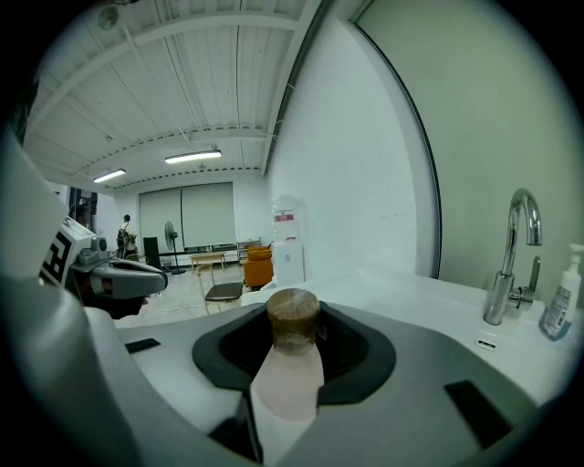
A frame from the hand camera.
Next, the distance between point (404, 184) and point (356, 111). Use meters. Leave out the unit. 0.447
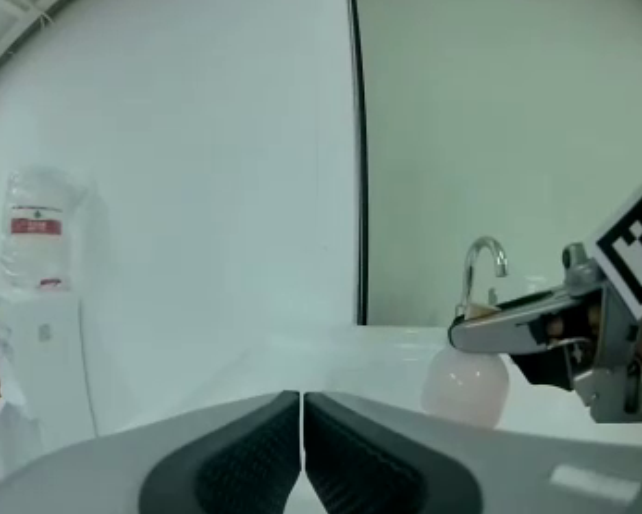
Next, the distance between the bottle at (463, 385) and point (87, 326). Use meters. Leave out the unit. 1.242
